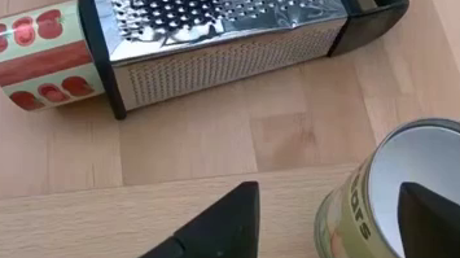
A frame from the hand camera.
Measured along the approach axis, the fingertips are short of the can located at <438, 154> by 2.5 inches.
